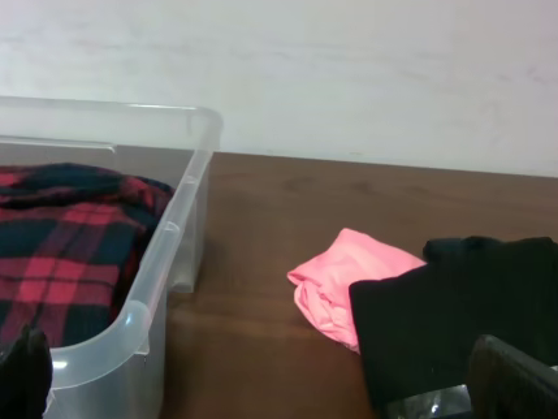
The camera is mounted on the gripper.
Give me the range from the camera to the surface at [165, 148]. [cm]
The surface at [165, 148] is at a depth of 36 cm.

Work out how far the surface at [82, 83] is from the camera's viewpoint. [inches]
The surface at [82, 83] sits 22 in from the camera.

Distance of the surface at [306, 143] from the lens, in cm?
The distance from the camera to the surface at [306, 143] is 62 cm.

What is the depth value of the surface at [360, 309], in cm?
Seen from the camera, the surface at [360, 309] lies at a depth of 27 cm.

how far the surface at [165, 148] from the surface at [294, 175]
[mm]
A string stretched from the surface at [165, 148] to the surface at [294, 175] would measure 244 mm.

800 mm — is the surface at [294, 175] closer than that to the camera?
yes

